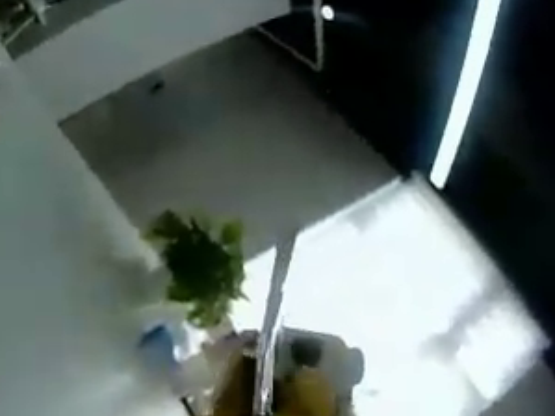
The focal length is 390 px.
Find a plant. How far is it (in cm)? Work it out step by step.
Position in the image: (203, 257)
Opposite edges: (194, 218), (194, 324)
Size in pixels = 324 - 218 = 106 px
Actual size ~ 33.3 cm
Distance = focal length * actual size / size in pixels = 390 * 33.3 / 106 = 122.5 cm
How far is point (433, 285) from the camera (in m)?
2.507
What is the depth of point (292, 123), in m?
3.147
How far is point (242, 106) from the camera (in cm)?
324.7
